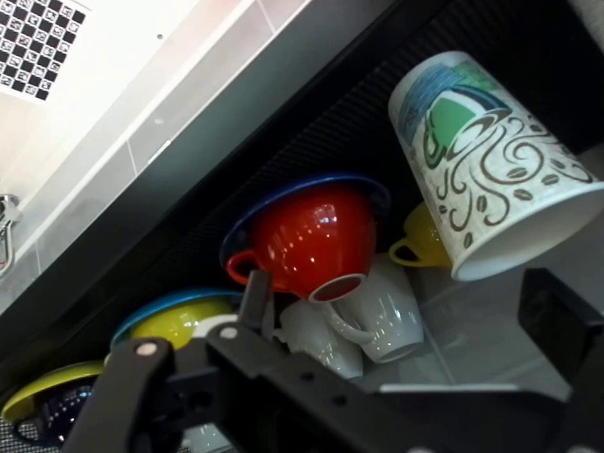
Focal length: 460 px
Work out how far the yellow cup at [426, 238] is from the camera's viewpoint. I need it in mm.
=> Approx. 443 millimetres.
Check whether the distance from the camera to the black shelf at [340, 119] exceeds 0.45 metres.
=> Nope.
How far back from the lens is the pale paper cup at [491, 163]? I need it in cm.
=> Approx. 21.6 centimetres.
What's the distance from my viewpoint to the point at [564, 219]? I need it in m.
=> Approx. 0.239 metres.
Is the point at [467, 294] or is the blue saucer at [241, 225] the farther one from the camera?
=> The point at [467, 294].
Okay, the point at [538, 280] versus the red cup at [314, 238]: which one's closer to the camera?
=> The point at [538, 280].
